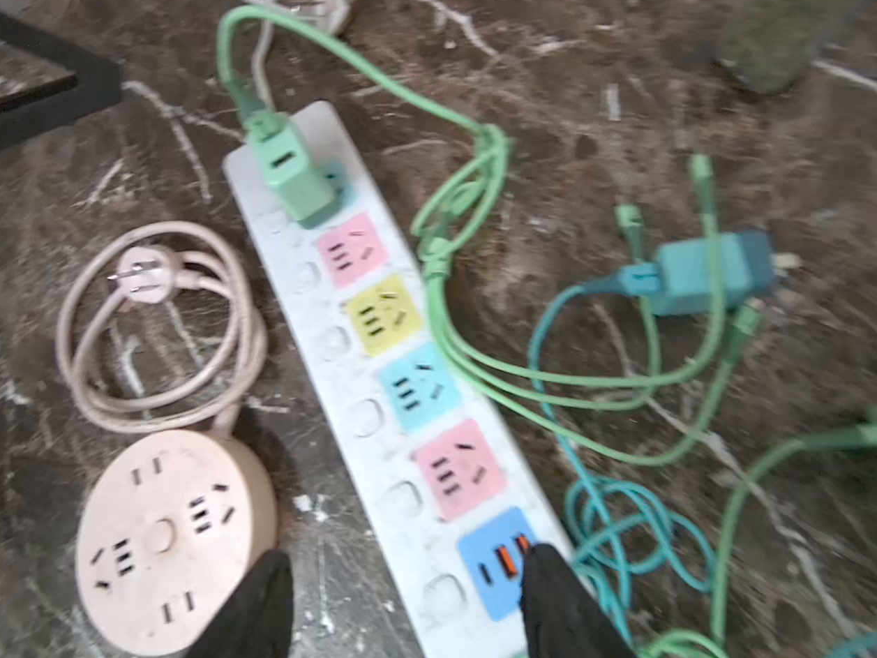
Estimate how much forward motion is left before the fingertips draw even with the teal charger at x=702, y=274. In millimetres, please. Tell me briefly.
140 mm forward.
Which side of the fingers is the teal charger at x=702, y=274 on, and how far over (millimetres)? Tell me briefly.
For the teal charger at x=702, y=274: 141 mm to the right.
